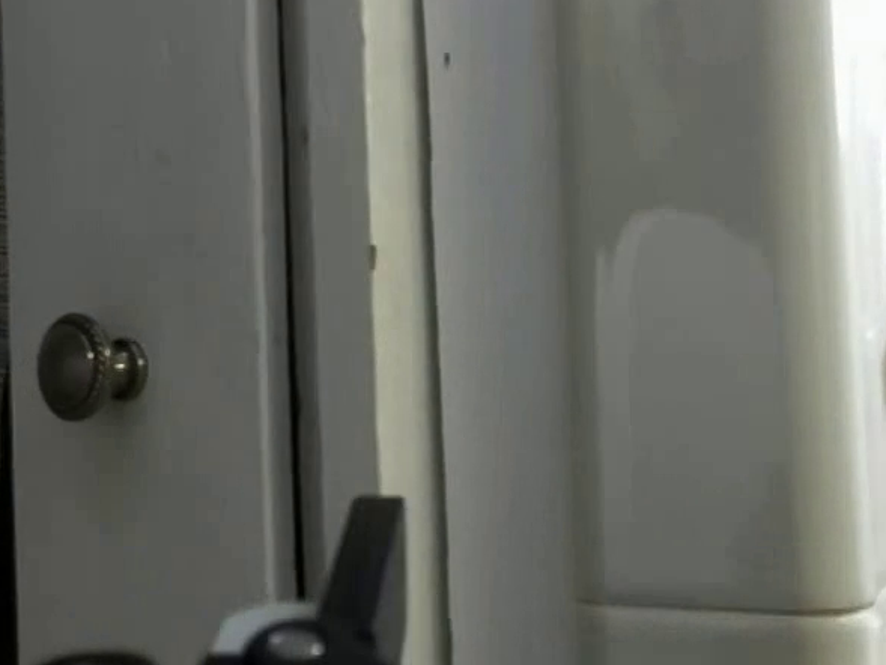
Input: Wider than 6.8 centimetres? I mean the round knob at pixel [94, 366].
Output: Nope.
Input: How far does the camera sit from the round knob at pixel [94, 366]?
Output: Approximately 29.6 centimetres.
